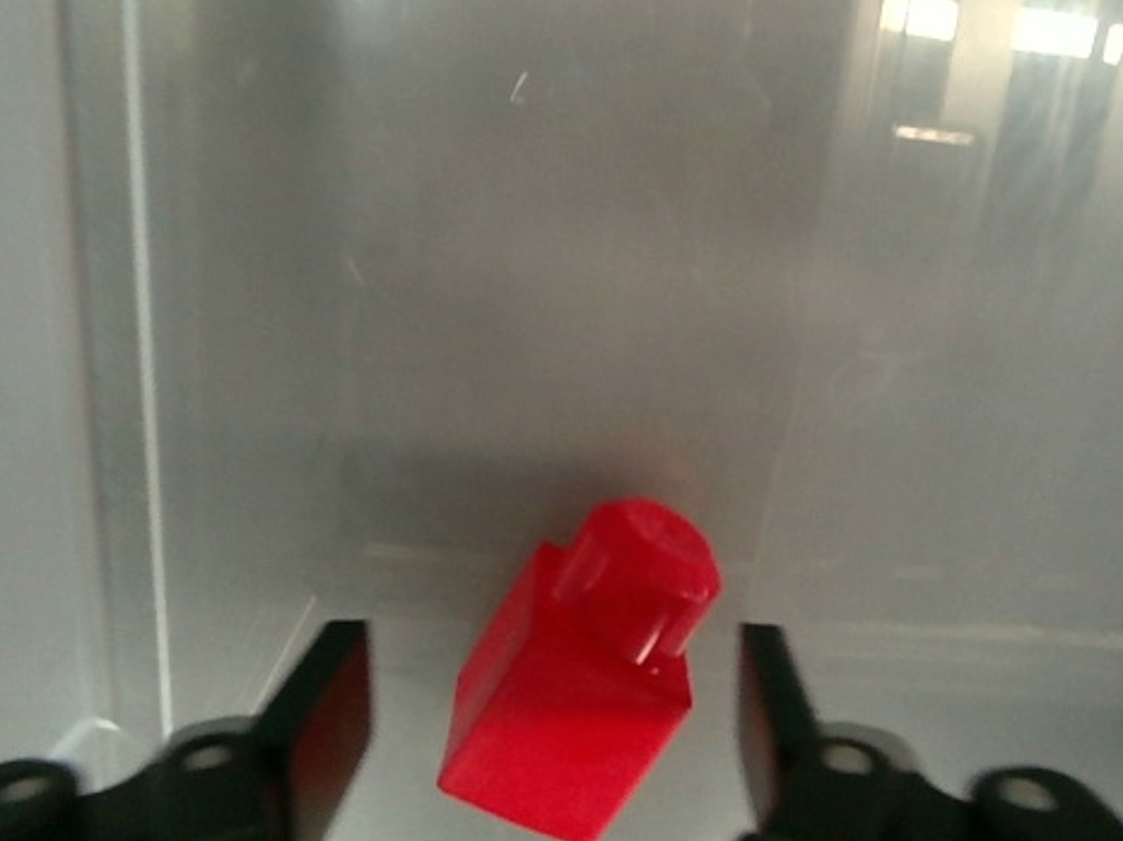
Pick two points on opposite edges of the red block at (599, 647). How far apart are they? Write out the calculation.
Real span ≈ 6.0 cm
Endpoints: (502, 817), (676, 514)
Span in the image = sqrt((676 - 502)^2 + (817 - 514)^2) = 349 px
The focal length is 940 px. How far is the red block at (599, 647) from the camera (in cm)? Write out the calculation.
Distance = focal length * real span / span in the image = 940 * 6.0 / 349 = 16.2 cm
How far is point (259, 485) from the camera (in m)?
0.177
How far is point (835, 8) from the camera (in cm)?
14.8
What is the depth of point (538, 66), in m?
0.152
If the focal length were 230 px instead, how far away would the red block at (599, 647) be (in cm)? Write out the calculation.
Distance = focal length * real span / span in the image = 230 * 6.0 / 349 = 4.0 cm
